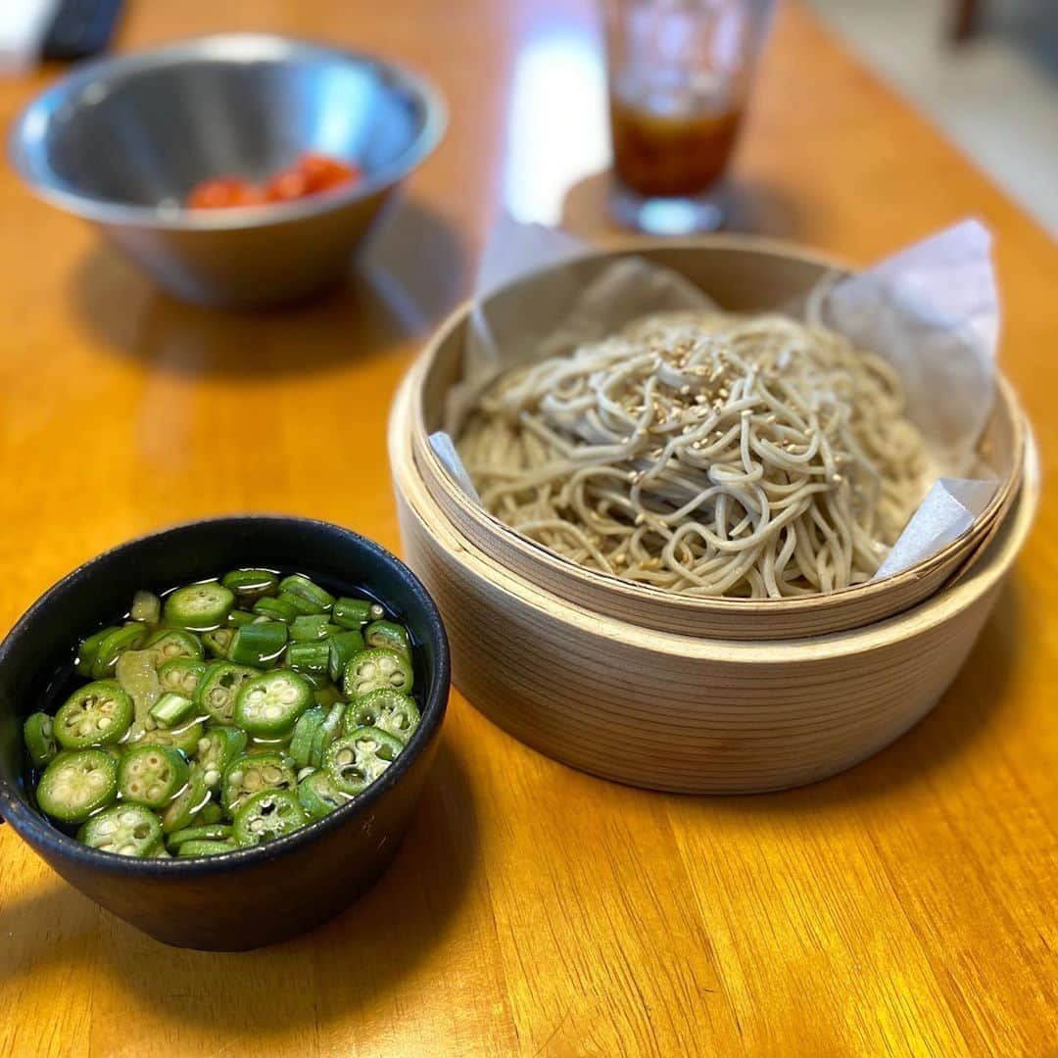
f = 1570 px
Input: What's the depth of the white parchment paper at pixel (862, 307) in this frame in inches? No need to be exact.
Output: Depth: 21 inches.
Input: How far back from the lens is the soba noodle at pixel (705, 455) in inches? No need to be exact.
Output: I'd estimate 18 inches.
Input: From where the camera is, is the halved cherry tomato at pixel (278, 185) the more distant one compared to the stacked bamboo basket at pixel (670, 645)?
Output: Yes.
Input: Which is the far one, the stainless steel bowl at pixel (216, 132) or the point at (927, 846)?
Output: It would be the stainless steel bowl at pixel (216, 132).
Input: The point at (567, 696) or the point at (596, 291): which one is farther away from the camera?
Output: the point at (596, 291)
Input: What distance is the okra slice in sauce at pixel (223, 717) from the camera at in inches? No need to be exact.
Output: 17 inches.
